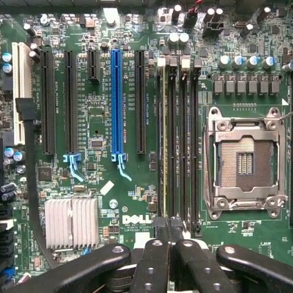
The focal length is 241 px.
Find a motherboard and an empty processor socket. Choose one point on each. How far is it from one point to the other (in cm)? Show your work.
Motherboard: pixel (98, 121), depth ≈ 21.7 cm
Empty processor socket: pixel (243, 162), depth ≈ 21.9 cm
Gap across the image ≈ 13.8 cm
Depth gap = 21.9 - 21.7 = 0.2 cm
Straight-line distance = sqrt(gap across the image^2 + depth gap^2) = sqrt(13.8^2 + 0.2^2) = 13.8 cm
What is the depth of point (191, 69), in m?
0.213
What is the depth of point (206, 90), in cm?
21.9
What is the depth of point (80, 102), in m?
0.216
